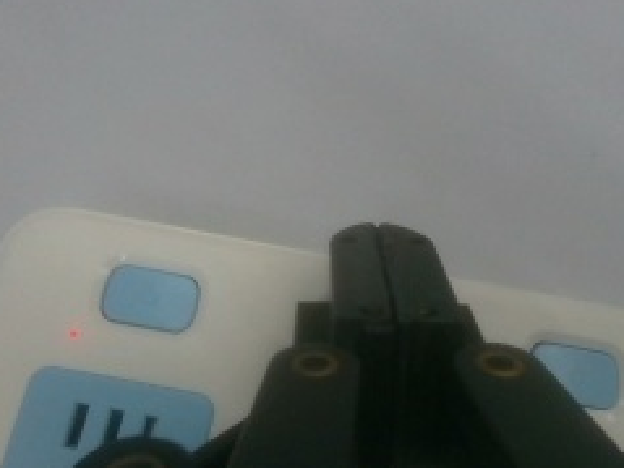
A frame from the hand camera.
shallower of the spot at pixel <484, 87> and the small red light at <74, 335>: small red light at <74, 335>
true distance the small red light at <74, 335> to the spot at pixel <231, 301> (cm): 2.9
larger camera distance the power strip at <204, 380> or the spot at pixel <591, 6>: spot at pixel <591, 6>
